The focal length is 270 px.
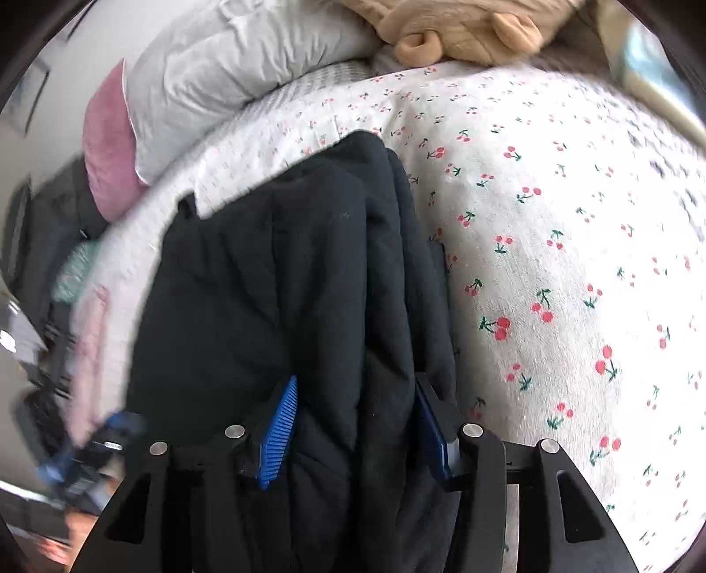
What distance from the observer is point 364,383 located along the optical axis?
0.109m

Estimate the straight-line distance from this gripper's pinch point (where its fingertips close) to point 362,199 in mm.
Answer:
93

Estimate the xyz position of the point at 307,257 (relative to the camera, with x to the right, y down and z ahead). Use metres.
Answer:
(-0.023, -0.024, 0.133)

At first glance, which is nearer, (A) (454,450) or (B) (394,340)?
(A) (454,450)

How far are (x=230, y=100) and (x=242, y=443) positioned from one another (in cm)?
75.1

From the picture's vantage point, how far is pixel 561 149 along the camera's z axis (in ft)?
0.435

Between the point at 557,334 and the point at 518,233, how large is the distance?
61mm

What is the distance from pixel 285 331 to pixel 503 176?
0.166 meters

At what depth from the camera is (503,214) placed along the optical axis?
0.139m

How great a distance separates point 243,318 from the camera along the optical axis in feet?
0.477

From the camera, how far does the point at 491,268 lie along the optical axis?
133 mm

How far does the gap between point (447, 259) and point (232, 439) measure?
0.142m

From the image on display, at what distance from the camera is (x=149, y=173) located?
588mm

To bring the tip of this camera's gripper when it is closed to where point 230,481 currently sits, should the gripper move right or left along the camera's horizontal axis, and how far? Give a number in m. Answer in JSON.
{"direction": "left", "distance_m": 0.032}

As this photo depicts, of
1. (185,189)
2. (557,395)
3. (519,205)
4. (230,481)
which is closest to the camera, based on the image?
(230,481)

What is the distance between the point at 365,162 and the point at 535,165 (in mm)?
119

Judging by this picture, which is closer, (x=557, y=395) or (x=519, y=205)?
(x=557, y=395)

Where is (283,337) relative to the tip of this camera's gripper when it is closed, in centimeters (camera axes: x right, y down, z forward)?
(-3.6, -2.0, 0.4)

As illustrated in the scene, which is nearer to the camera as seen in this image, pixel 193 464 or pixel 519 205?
pixel 193 464

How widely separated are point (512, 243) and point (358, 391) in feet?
0.370

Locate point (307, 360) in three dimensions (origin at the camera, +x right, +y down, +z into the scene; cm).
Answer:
(-2.1, 2.4, 11.8)

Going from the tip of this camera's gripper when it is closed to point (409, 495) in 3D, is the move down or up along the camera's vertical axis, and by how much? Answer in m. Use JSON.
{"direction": "down", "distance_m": 0.042}

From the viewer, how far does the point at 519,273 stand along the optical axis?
0.124 meters

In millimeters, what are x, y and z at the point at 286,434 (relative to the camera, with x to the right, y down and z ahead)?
(-25, 48, 91)

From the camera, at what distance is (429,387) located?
103mm

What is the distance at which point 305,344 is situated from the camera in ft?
0.399

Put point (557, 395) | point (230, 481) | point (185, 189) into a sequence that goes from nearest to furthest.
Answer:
point (230, 481), point (557, 395), point (185, 189)
